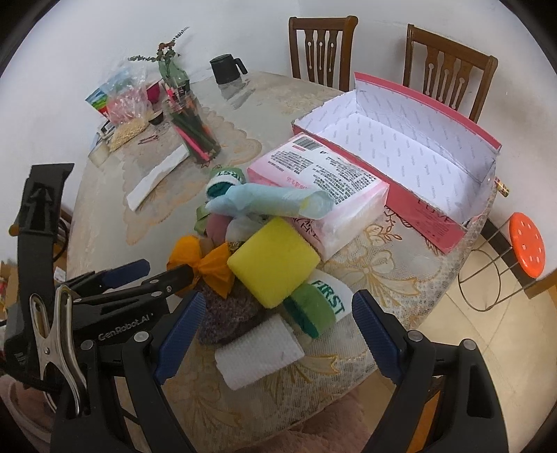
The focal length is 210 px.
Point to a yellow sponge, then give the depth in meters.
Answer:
(275, 263), 0.178 meters

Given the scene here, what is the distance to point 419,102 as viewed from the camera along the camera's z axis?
9.03 inches

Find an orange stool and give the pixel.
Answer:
[526,249]

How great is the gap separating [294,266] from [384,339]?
11.6 cm

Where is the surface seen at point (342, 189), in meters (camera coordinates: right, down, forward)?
(0.059, -0.042, 0.192)

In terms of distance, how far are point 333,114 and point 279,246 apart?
28.6 cm

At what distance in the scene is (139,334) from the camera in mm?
68

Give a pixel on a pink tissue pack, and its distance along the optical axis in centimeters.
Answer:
(323, 181), 20.0 centimeters

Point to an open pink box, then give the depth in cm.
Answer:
(400, 153), 27.8 cm

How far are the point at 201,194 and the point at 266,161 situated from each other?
14.0 cm

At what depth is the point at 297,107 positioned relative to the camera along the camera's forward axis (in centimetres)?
41.4

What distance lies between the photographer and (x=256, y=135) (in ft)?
1.248

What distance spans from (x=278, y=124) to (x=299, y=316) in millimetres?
358

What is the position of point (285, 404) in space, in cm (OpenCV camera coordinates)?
(0.7, 16.6, 16.0)

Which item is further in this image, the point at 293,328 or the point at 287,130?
the point at 287,130

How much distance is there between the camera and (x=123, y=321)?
0.088m

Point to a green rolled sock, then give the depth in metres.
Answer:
(320, 306), 0.172 metres

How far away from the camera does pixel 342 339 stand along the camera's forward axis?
18.4 centimetres

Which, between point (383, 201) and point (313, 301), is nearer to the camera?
point (313, 301)

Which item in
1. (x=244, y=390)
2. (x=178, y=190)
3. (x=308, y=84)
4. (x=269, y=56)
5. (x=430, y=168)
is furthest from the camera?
(x=269, y=56)

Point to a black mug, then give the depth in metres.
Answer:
(226, 67), 0.575 metres

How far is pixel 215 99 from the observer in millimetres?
550

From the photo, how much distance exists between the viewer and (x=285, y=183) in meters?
0.223
